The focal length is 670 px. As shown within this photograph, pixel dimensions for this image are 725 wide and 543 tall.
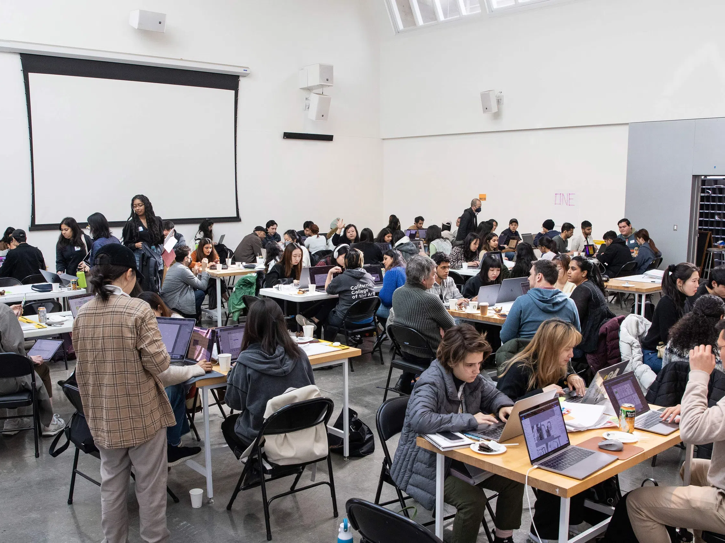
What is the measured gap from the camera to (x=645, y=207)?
472 inches

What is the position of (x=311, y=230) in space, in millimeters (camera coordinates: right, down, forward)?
(-887, -715, 11719)

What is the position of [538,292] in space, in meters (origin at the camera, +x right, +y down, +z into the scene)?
(1.35, 0.16, 5.14)

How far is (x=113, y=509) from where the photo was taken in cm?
340

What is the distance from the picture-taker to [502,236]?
510 inches

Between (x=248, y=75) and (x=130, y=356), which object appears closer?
(x=130, y=356)

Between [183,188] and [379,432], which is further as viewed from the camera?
[183,188]

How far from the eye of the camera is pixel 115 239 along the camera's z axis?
7.97 m

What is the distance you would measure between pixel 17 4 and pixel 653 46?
34.7 ft

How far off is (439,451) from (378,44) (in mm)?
14419

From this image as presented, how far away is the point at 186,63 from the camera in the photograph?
42.2ft

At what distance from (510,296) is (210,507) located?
407 cm

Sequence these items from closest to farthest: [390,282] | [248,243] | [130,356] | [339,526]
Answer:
[130,356] → [339,526] → [390,282] → [248,243]

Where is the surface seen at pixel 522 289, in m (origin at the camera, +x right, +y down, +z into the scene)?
(1.70, 0.19, 7.12)

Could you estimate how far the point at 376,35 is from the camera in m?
16.0

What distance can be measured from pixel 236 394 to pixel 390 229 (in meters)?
8.01

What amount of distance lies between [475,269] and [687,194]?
4643mm

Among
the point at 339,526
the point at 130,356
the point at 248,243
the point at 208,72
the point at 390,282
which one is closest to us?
the point at 130,356

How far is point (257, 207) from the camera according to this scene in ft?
47.2

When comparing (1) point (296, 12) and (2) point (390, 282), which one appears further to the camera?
(1) point (296, 12)

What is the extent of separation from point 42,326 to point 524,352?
412 cm

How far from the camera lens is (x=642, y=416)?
3579 millimetres

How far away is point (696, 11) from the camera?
36.0 feet
